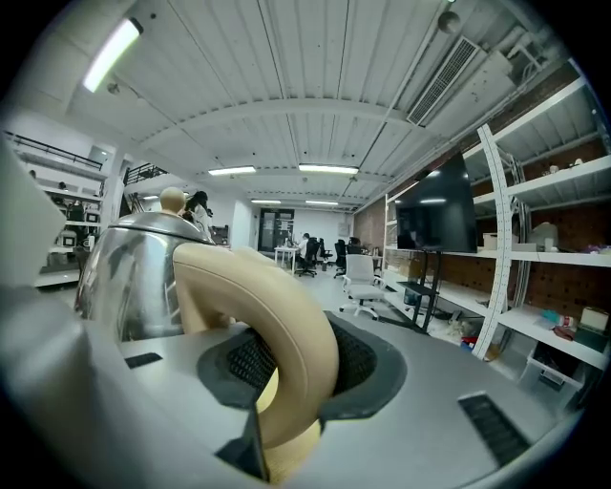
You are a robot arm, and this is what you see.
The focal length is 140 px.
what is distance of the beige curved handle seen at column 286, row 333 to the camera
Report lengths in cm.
6 cm or so.
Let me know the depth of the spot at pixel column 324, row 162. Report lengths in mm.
Its depth is about 3216 mm.
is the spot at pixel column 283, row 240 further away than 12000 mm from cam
No
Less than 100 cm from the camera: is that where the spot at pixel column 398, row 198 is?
No
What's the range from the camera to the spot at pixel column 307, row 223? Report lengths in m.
The camera is 5.25 m from the spot at pixel column 307, row 223.
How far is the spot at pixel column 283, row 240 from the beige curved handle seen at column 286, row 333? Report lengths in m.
approx 5.26 m
